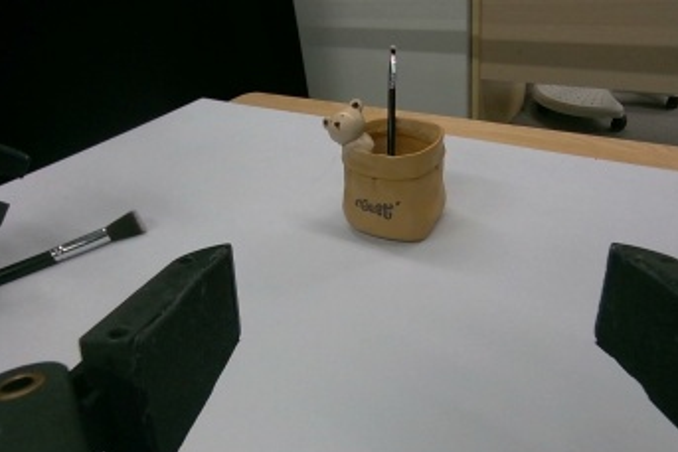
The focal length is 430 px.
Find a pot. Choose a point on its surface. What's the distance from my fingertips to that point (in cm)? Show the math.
Where the fingertips would meet: at (412, 261), depth ≈ 11.2 cm
Pot: at (392, 180), depth ≈ 30.6 cm
Ahead = object depth − fingertip depth = 30.6 − 11.2 = 19.4 cm
Right of the fingertips ≈ 0.1 cm
Down from the fingertips ≈ -4.6 cm
Distance = √(ahead² + right² + down²) = √(19.4² + 0.1² + (-4.6)²) = 19.9 cm
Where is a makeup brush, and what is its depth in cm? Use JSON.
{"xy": [54, 255], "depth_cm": 36.9}
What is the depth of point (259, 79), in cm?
165.4
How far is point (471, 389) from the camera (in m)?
0.231
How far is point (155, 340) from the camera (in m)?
0.064
